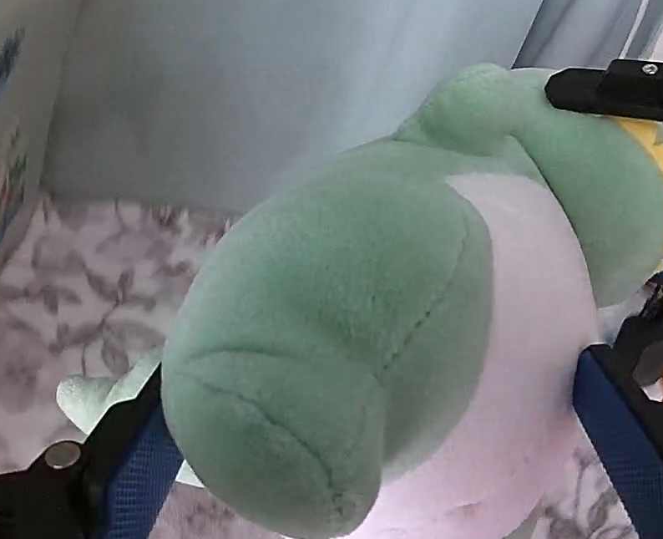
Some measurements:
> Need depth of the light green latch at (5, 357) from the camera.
No light green latch in view, so I can't say.
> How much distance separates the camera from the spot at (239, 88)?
Approximately 0.403 m.
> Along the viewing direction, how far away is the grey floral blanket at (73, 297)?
Depth: 0.294 m.
